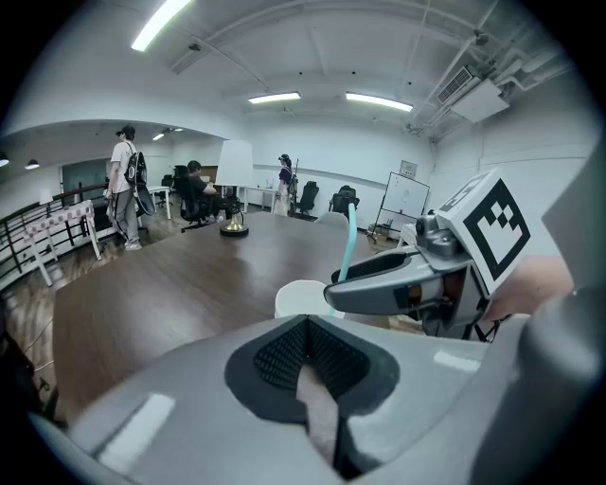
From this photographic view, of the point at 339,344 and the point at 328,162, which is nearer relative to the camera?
the point at 339,344

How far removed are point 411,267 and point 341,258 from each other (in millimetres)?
436

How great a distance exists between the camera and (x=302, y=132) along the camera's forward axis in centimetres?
339.3

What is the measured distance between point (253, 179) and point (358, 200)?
2604 millimetres

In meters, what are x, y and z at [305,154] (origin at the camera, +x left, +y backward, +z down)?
(-0.031, -3.610, -2.476)

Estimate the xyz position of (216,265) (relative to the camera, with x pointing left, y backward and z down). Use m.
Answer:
(0.245, -0.360, 0.062)

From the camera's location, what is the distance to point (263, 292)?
30.7cm

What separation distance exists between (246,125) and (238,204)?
16.773ft

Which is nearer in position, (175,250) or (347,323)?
(347,323)

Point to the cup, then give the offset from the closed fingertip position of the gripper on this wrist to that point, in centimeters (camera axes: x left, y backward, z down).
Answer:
(299, 298), offset (1.5, -8.7, 2.7)

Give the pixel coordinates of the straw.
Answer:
(349, 243)

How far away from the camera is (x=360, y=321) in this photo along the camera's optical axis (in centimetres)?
26.4

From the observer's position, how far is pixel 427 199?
9.642ft

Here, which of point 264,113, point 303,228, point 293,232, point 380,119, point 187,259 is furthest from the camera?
point 264,113

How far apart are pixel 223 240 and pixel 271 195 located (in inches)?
152.82

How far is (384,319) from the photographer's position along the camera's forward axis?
27.2 cm

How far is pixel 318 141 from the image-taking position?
3.383 meters

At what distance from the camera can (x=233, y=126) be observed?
3.335 metres

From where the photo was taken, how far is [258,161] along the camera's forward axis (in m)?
4.049
